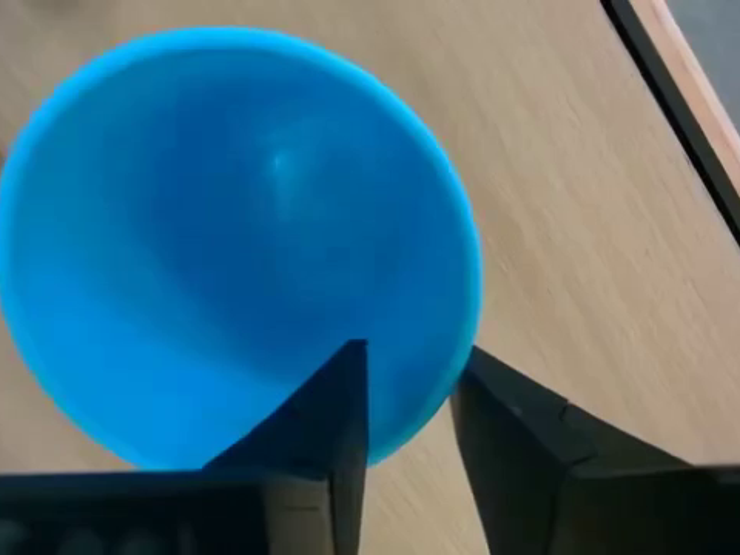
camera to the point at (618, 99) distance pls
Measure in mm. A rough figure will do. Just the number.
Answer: 183
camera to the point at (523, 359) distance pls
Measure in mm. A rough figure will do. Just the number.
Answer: 203
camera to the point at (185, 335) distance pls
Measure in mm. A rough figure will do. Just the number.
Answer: 121
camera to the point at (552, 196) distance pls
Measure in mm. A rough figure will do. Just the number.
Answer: 190
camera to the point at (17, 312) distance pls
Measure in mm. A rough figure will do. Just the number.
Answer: 88
